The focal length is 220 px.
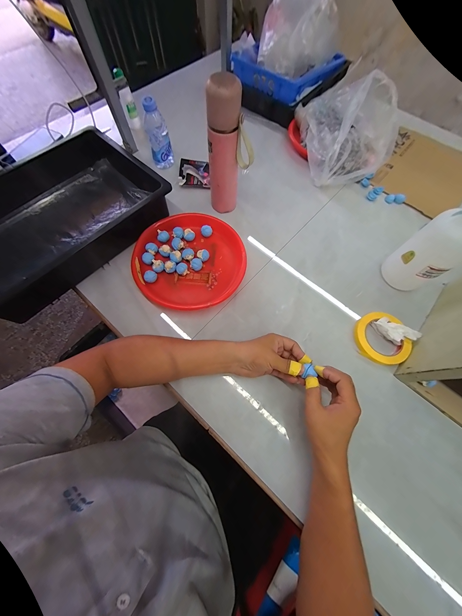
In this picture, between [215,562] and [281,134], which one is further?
[281,134]

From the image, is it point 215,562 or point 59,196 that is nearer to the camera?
point 215,562

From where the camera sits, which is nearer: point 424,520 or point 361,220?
point 424,520

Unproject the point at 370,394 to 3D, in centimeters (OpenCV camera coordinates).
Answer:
(27.4, 17.0, 42.7)

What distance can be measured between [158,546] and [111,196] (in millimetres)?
697

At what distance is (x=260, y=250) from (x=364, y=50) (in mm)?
1933

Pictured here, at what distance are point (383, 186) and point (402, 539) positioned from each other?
798 mm

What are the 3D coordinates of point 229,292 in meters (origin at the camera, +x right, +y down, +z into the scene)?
(-0.002, -0.033, 0.466)

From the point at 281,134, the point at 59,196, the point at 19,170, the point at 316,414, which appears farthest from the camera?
the point at 281,134

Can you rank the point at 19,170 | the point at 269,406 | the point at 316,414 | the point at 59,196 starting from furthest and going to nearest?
the point at 59,196, the point at 19,170, the point at 269,406, the point at 316,414

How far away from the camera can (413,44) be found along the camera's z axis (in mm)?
1275

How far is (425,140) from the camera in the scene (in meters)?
0.698

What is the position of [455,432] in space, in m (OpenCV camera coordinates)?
(0.410, 0.227, 0.397)

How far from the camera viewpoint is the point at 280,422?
405mm

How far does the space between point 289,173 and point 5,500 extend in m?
0.821

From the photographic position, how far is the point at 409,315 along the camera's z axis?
1.581ft

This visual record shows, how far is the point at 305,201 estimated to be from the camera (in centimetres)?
60.9

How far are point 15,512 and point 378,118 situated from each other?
88.8 centimetres

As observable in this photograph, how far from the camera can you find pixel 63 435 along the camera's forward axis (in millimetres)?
281

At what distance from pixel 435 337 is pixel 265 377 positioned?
0.330 m

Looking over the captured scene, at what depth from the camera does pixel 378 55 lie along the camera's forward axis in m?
1.400

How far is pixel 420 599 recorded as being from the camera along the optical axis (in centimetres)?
36.4

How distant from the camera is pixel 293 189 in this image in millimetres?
626
